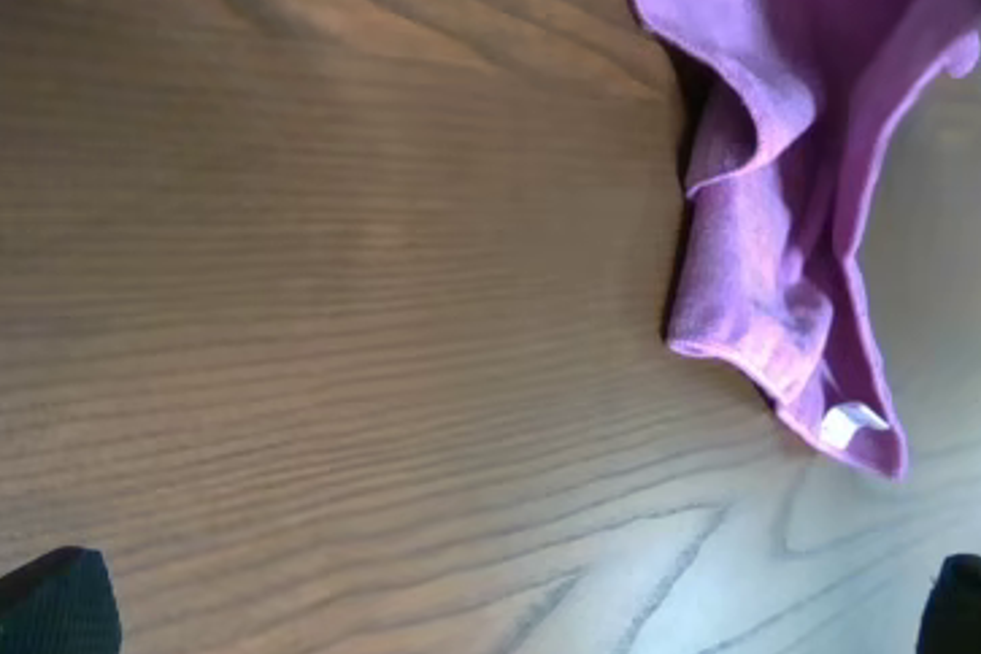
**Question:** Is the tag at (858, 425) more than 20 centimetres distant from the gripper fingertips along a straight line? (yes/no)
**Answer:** yes

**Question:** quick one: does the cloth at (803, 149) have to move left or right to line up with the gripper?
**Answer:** left

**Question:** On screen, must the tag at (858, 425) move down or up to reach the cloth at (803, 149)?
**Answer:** up

